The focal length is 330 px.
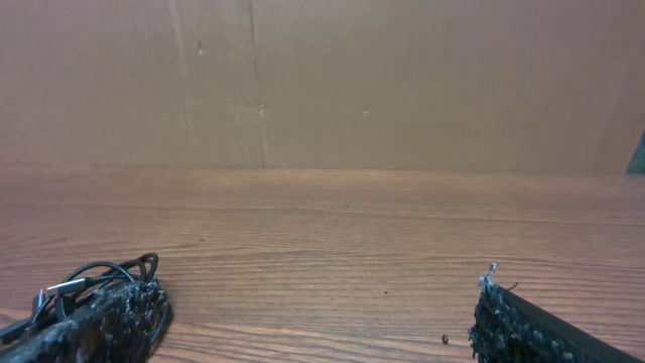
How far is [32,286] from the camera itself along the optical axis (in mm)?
365

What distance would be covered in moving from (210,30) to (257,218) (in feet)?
1.100

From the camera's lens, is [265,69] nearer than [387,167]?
Yes

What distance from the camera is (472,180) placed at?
22.51 inches

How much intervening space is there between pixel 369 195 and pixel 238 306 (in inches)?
11.11

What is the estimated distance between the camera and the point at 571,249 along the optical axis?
393mm

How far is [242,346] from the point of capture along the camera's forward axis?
0.290m

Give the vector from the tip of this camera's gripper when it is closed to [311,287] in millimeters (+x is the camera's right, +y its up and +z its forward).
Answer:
(-8, -81, 256)

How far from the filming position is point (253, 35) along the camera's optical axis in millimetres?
554

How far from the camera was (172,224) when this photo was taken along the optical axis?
473 mm

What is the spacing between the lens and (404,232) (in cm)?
43.8

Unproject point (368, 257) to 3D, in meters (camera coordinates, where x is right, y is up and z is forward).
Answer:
(0.058, -0.093, 0.393)

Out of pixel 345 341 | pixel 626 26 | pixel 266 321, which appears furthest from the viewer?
pixel 626 26

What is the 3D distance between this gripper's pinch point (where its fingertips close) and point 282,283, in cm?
27.9

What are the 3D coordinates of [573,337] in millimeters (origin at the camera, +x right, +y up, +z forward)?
(50, -31, 64)

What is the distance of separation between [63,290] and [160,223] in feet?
0.568

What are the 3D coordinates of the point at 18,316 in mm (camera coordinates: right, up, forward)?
(-304, -138, 328)

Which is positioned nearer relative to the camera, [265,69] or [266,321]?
[266,321]

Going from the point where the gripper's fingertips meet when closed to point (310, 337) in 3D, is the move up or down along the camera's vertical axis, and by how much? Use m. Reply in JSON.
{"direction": "down", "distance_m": 0.108}

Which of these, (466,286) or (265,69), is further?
(265,69)

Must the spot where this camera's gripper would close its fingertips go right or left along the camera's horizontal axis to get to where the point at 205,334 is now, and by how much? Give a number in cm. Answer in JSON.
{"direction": "left", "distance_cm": 10.7}

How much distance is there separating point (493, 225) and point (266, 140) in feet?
1.347

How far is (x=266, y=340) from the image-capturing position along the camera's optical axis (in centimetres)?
29.5

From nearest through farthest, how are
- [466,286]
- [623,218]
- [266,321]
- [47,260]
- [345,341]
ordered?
[345,341] → [266,321] → [466,286] → [47,260] → [623,218]

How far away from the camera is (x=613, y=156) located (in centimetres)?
56.9

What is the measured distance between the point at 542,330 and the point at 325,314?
273 millimetres

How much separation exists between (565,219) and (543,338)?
484 mm
